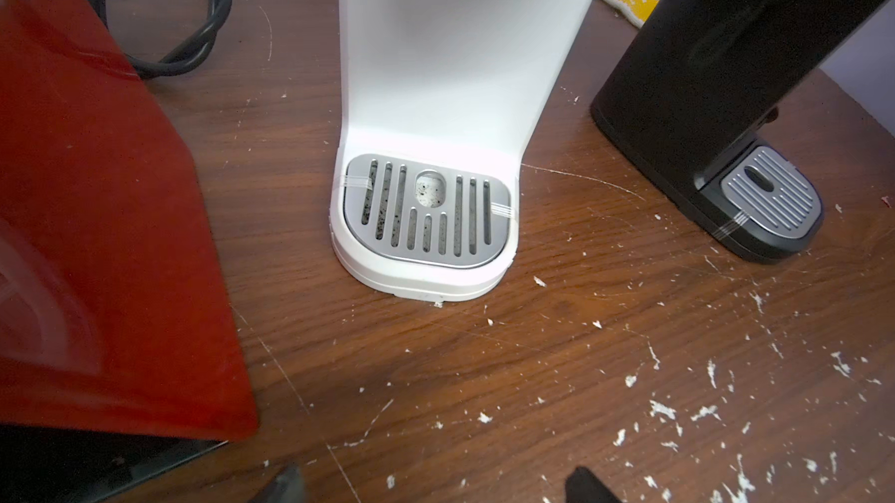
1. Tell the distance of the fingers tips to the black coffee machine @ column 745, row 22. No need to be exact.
31 centimetres
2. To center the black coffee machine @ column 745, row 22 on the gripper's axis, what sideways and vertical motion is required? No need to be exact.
right by 20 centimetres / up by 12 centimetres
